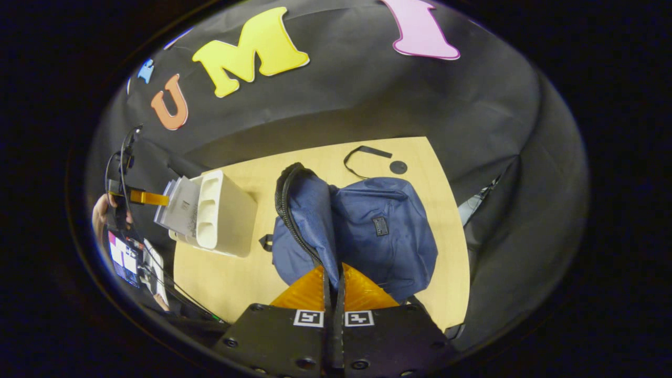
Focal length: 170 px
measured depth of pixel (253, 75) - 13.3 inches.
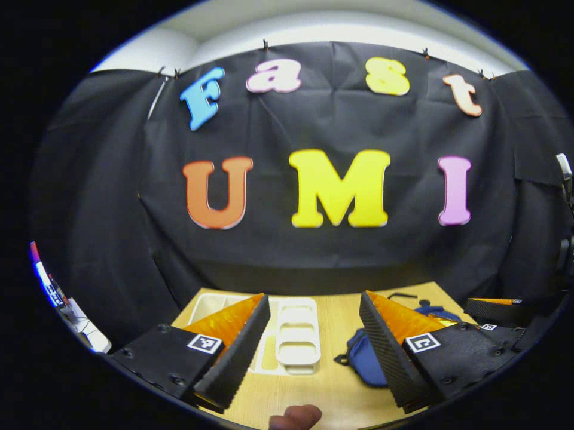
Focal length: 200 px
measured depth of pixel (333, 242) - 26.9 inches.
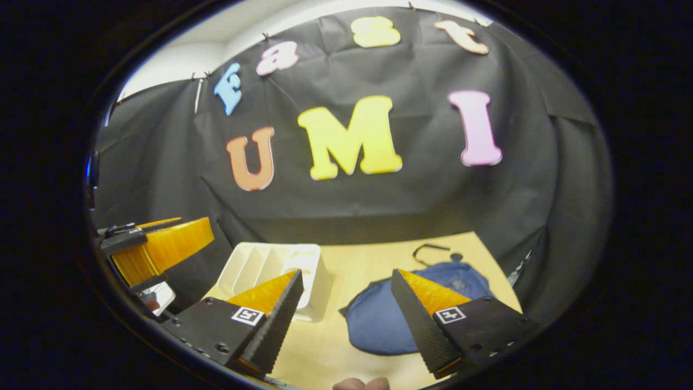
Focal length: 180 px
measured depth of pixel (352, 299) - 19.2 inches.
